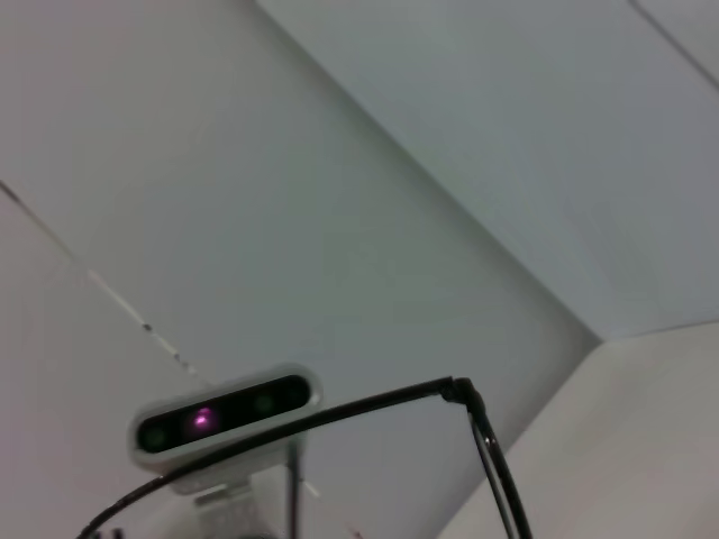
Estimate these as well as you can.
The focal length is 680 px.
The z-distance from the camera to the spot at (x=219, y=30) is 68.0 cm.
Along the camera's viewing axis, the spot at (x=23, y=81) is 61.7 cm out.
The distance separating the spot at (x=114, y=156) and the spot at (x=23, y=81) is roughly 9.9 cm.
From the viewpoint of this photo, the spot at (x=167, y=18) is 66.9 cm away.
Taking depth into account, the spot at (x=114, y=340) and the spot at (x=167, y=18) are 31.5 cm apart.
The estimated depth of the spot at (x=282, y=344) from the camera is 65.7 cm.
